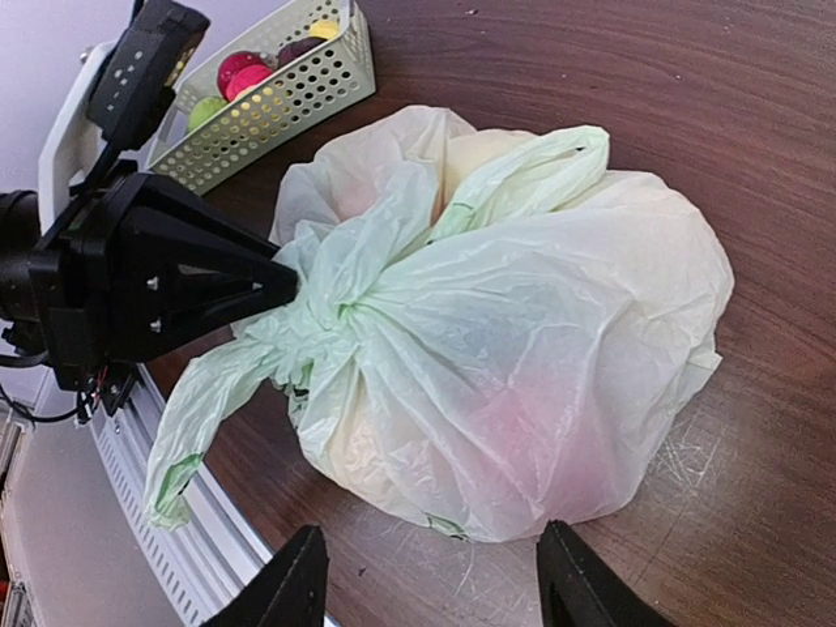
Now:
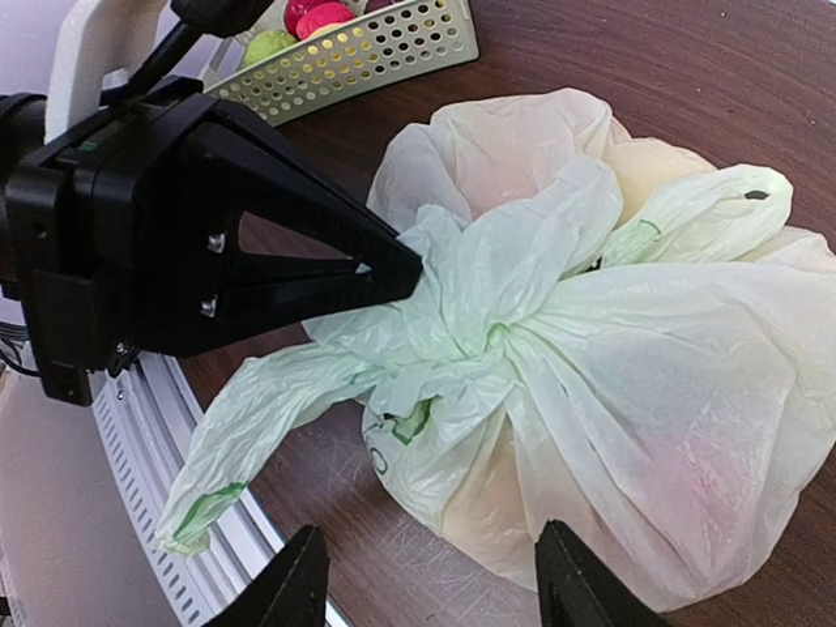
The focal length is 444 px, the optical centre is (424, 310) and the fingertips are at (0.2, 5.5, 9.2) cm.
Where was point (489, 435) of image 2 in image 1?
[350, 389]
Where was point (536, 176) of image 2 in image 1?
[378, 188]
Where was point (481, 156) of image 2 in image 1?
[347, 179]
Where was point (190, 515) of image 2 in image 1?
[164, 485]
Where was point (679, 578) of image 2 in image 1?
[515, 501]
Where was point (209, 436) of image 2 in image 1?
[169, 417]
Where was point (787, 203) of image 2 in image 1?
[602, 151]
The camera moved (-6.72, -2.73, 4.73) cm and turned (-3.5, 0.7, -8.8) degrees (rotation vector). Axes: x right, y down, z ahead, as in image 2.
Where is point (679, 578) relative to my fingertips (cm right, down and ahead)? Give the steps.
In image 1: (515, 501)
Lens distortion: too large to triangulate
Depth by eye ≈ 10.7 cm
Right of the camera ≈ 8.1 cm
Down from the camera ≈ 8.5 cm
Offset = (right, down, depth) - fingertips = (8.1, 8.5, 10.7) - (0.2, 5.5, 9.2) = (7.9, 3.0, 1.5) cm
Between the fingers? no
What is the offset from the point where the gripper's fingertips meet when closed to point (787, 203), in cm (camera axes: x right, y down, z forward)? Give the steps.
In image 1: (602, 151)
Lens distortion: too large to triangulate
Depth by eye ≈ 14.4 cm
Right of the camera ≈ 15.8 cm
Down from the camera ≈ -4.7 cm
Offset = (right, down, depth) - fingertips = (15.8, -4.7, 14.4) - (0.2, 5.5, 9.2) = (15.6, -10.2, 5.2) cm
Between the fingers? no
